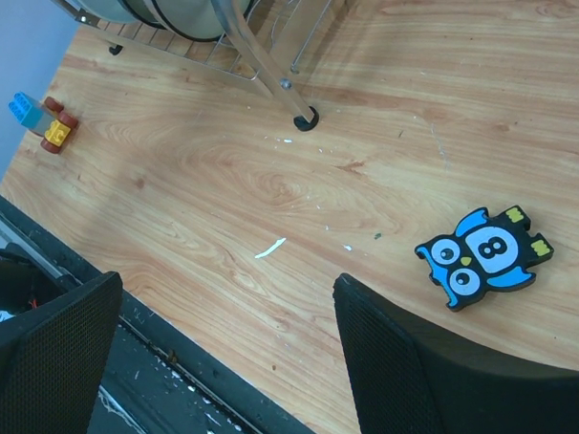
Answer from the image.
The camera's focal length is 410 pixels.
If a reach ended at the blue owl block at column 478, row 258 instead of the black strip at column 169, row 415, which way must the arm go to fix it, right or left?
left
To pass between the blue owl block at column 478, row 258 and the black strip at column 169, row 415 without going around either, which side of the black strip at column 169, row 415 should the fingers skim past, left or right?
right
